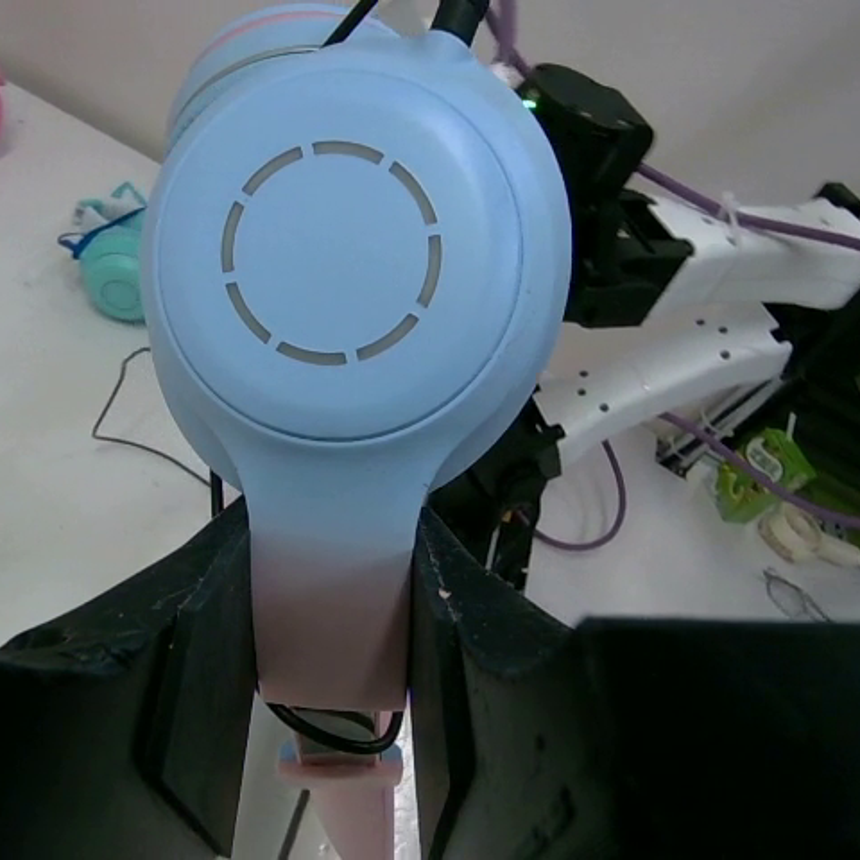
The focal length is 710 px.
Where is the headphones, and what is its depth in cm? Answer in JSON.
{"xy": [357, 237], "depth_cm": 10.4}
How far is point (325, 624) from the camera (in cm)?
12.2
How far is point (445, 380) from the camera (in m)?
0.105
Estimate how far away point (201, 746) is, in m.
0.092
